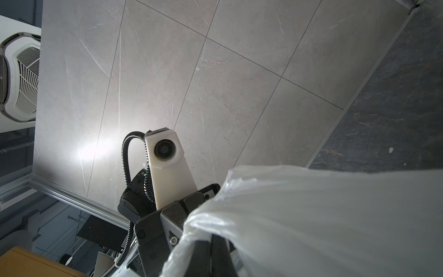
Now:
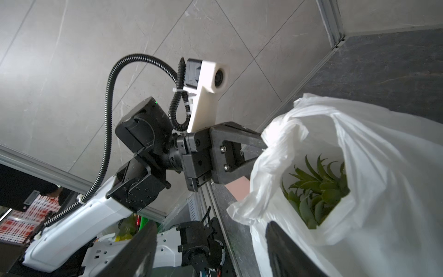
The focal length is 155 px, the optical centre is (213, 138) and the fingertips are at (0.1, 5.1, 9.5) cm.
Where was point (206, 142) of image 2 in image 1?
[159, 228]
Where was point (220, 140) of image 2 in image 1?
[167, 229]
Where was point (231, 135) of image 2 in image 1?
[172, 225]
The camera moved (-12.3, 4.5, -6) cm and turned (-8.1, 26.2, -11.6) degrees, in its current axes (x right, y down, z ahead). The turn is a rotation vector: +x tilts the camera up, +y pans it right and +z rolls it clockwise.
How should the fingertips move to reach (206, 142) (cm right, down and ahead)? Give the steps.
Same point in image 1: (159, 228)
Lens distortion: small
Corrected for the turn = (159, 228) rotated by (8.1, -26.2, 11.6) degrees = (43, 203)
Disparity in x = 43 - 206 = -163 px
Pixels from centre = 43 - 213 = -170 px
Depth = (focal length * move right - pixels from centre * move ahead) / disparity = (155 * (-12.3) - (-170) * (-6)) / (-163) = (-1906.5 - 1020) / (-163) = -2926.5 / (-163) = 18.0 cm
Right of the camera = (x - centre x) * depth / focal length = (206 - 213) * 18.0 / 155 = -0.8 cm
Down from the camera = (y - centre y) * depth / focal length = (142 - 138) * 18.0 / 155 = 0.5 cm
Offset = (right, down, depth) - fingertips = (-0.8, 0.5, 18.0) - (0.1, 5.1, 9.5) = (-0.9, -4.6, 8.5) cm
Is that point where the fingertips would close? no
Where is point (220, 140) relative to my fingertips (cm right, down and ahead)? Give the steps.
Same point in image 1: (167, 229)
Lens distortion: small
Corrected for the turn = (167, 229) rotated by (8.1, -26.2, 11.6) degrees = (56, 204)
Disparity in x = 56 - 220 = -164 px
Pixels from centre = 56 - 213 = -157 px
Depth = (focal length * move right - pixels from centre * move ahead) / disparity = (155 * (-12.3) - (-157) * (-6)) / (-164) = (-1906.5 - 942) / (-164) = -2848.5 / (-164) = 17.4 cm
Right of the camera = (x - centre x) * depth / focal length = (220 - 213) * 17.4 / 155 = 0.8 cm
Down from the camera = (y - centre y) * depth / focal length = (140 - 138) * 17.4 / 155 = 0.2 cm
Offset = (right, down, depth) - fingertips = (0.8, 0.2, 17.4) - (0.1, 5.1, 9.5) = (0.7, -4.9, 7.9) cm
Is that point where the fingertips would close? no
